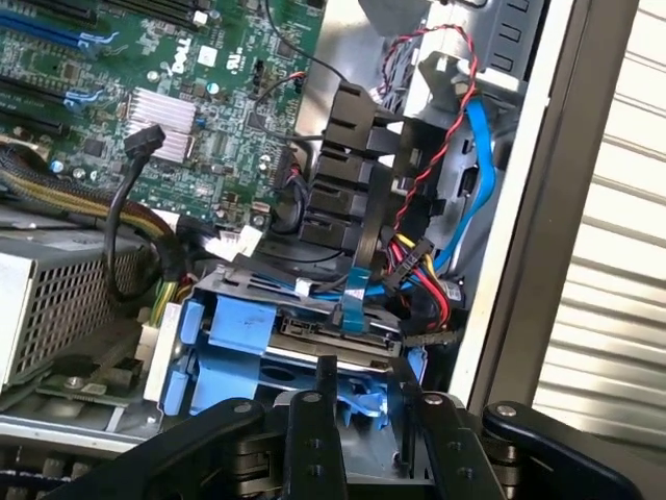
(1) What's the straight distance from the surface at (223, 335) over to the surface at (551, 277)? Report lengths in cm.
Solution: 15 centimeters
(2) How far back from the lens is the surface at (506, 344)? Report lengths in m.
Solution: 0.19 meters
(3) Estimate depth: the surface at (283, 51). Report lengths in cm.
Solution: 31 centimeters
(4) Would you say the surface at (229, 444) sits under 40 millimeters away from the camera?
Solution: No
